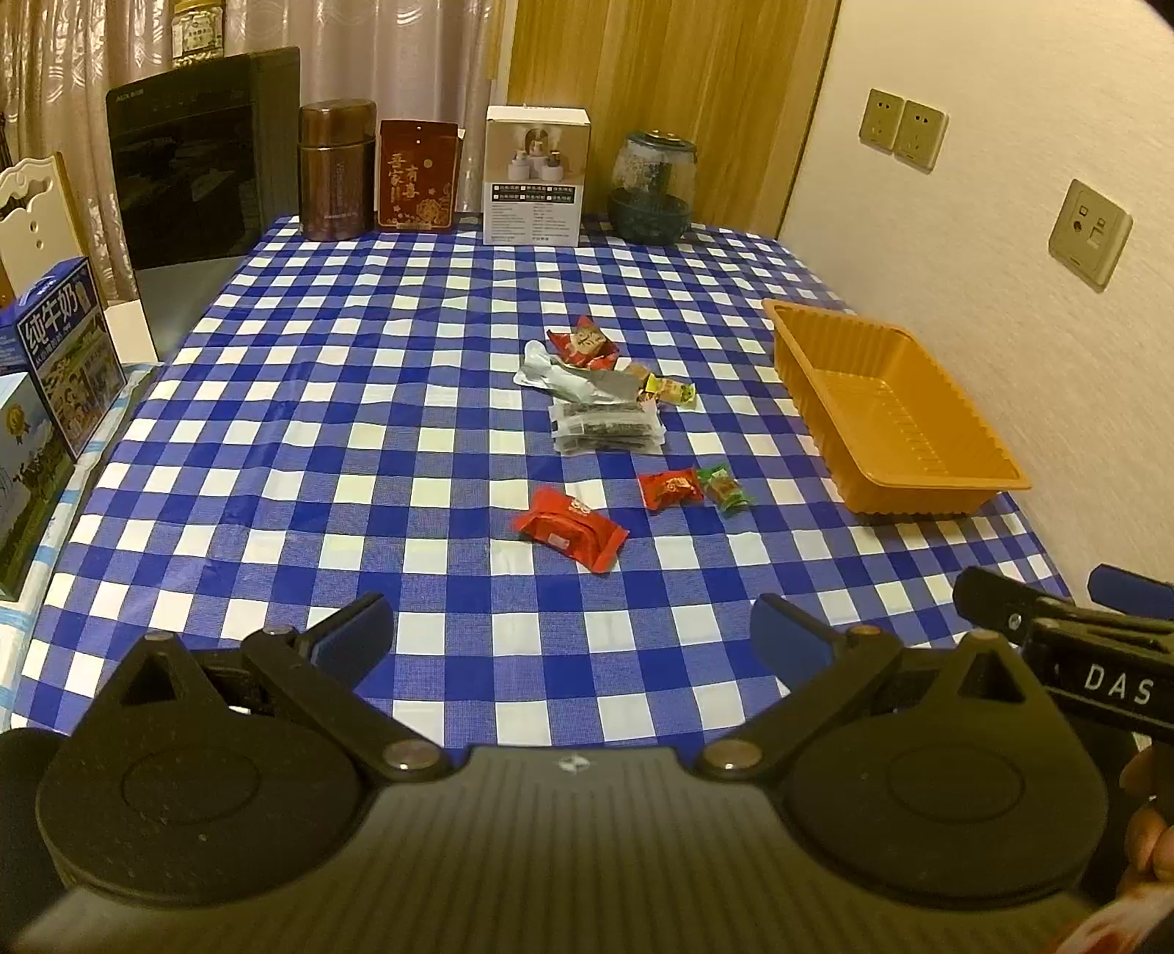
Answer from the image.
- To bring the brown canister to the yellow candy at (670, 390), should the robot move it toward the left or the right side of the image?
- right
- in the picture, is the white box at (536, 175) down or up relative to the red packet at (569, 529)?
- up
- Would you say the red packet at (569, 529) is farther from the viewer than the empty orange tray at (819, 347), or closer to the viewer?
- closer
- Which way along the image's horizontal axis does the empty orange tray at (819, 347) need to go to meet the red packet at (569, 529)? Reply with left or right.
- left
- Starting from the red box at (419, 175), which way in the image do you go to reach the small red candy at (668, 489): up or down?
- down
